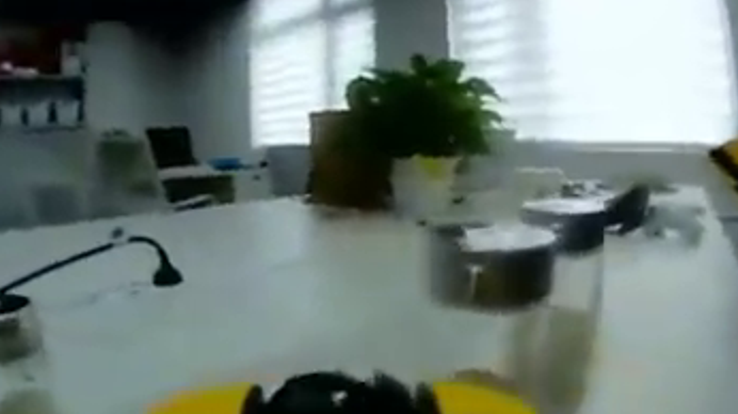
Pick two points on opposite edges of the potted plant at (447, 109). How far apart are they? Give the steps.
Real size ≈ 30.7 cm
Opposite edges: (380, 157), (484, 83)
Apparent size = sqrt((484 - 380)^2 + (157 - 83)^2) = 128 px
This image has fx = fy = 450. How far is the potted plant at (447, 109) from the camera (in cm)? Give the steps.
Depth = focal length * real size / apparent size = 450 * 30.7 / 128 = 107.9 cm
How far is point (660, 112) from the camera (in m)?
1.832
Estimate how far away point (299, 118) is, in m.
3.955
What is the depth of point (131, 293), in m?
0.469
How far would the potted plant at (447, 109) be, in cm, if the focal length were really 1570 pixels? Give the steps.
Depth = focal length * real size / apparent size = 1570 * 30.7 / 128 = 376.6 cm
